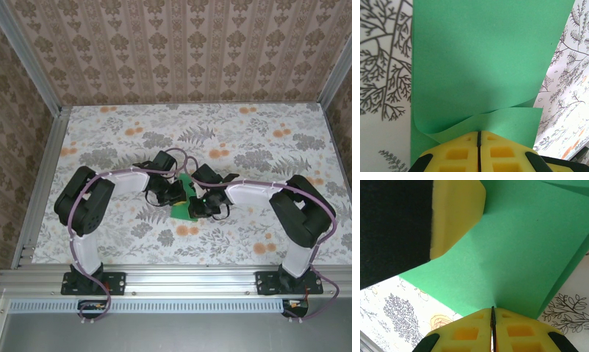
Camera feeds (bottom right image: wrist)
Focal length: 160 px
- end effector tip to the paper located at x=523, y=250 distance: 4.3 centimeters
